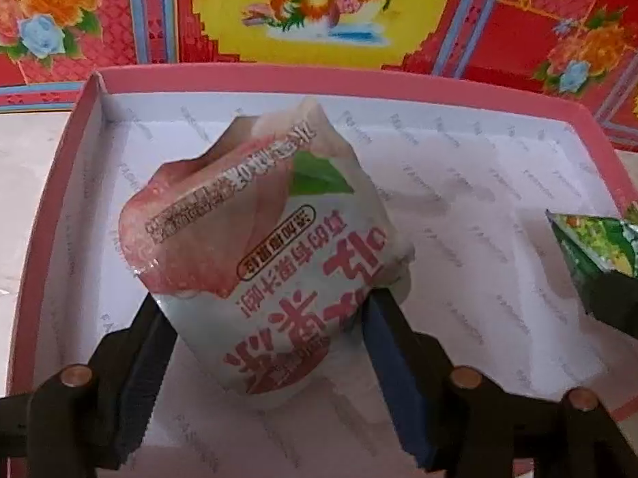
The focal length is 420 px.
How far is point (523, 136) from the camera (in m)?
0.22
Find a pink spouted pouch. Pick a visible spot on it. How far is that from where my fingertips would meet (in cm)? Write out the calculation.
Where the fingertips would meet: pixel (267, 295), depth ≈ 13.1 cm
Pink spouted pouch: pixel (259, 243), depth ≈ 10.9 cm
Ahead = object depth - fingertip depth = 10.9 - 13.1 = -2.2 cm
Right of the fingertips ≈ -0.2 cm
Down from the fingertips ≈ -2.0 cm
Total distance = √(ahead² + right² + down²) = √((-2.2)² + (-0.2)² + (-2.0)²) = 3.0 cm
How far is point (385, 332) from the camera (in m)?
0.10
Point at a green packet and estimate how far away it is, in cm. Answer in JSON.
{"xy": [593, 243], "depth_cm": 11.6}
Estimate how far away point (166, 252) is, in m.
0.10
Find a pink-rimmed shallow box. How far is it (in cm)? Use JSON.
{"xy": [468, 166], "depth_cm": 20.1}
